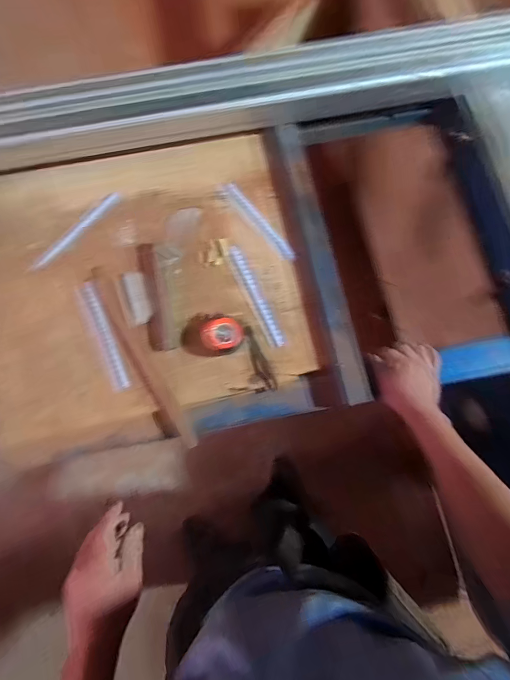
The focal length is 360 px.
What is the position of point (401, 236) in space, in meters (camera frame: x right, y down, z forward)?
(0.499, -0.353, 1.215)

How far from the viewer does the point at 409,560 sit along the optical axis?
1380 millimetres

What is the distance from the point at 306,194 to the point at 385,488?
1.301m

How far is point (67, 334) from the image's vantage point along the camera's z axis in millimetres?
588

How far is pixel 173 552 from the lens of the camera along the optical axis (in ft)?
4.238

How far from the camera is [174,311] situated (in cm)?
61.1

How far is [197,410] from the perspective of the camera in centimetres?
57.7

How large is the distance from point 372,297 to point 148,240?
105.5 centimetres

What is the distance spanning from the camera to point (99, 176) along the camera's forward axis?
723 millimetres

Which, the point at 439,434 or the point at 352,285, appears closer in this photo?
the point at 439,434

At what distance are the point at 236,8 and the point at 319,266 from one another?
142.9cm

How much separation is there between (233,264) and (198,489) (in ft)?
3.440

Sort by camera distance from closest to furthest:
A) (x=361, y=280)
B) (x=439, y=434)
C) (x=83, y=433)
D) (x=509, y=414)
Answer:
(x=439, y=434), (x=83, y=433), (x=509, y=414), (x=361, y=280)

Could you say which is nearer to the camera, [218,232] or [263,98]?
[218,232]

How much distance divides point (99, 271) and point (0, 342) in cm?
19.1

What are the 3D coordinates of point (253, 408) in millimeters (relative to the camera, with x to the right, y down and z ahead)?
(-3, 112, 582)

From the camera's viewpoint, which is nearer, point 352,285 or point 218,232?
point 218,232

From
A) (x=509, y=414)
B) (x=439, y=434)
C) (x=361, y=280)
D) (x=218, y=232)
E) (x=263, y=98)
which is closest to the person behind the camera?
(x=439, y=434)

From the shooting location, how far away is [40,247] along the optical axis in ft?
2.058

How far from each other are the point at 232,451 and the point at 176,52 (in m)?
1.722

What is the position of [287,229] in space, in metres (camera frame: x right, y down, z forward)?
(0.057, -0.194, 0.624)

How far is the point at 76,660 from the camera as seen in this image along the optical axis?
0.362m

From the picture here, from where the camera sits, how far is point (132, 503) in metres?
1.310
